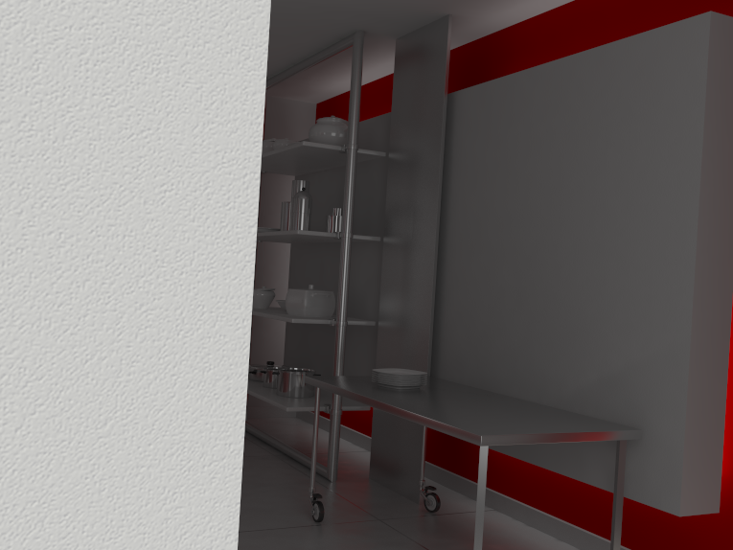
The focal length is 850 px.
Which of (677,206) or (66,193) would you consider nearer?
(66,193)

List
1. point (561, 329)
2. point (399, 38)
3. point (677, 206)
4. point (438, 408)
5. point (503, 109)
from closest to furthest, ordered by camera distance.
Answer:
point (677, 206) < point (438, 408) < point (561, 329) < point (503, 109) < point (399, 38)

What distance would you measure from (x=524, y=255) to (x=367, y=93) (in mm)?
2713

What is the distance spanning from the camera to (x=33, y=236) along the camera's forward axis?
0.72 metres

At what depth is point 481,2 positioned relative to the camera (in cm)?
427

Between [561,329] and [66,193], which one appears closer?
[66,193]

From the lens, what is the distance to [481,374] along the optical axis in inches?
163

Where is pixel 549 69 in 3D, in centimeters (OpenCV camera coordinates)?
(82, -92, 381)

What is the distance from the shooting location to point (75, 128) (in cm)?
73

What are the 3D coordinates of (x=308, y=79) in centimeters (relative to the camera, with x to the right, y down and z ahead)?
(-42, -142, 620)

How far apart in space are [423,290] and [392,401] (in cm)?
122

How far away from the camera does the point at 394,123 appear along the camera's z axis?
4.98 meters

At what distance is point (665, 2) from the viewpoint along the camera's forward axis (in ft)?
11.8

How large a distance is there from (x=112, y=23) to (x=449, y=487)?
4.42 meters

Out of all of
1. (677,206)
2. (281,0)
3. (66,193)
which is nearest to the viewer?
(66,193)

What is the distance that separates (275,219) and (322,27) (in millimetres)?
2315

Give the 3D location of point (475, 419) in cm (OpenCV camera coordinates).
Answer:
(40, 53, 313)

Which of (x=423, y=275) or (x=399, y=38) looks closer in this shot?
(x=423, y=275)

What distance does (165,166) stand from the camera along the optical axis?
2.52ft

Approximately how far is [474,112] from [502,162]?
393mm

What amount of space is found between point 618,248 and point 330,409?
2149 millimetres

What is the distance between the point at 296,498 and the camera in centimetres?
447

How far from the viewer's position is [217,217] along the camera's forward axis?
31.1 inches
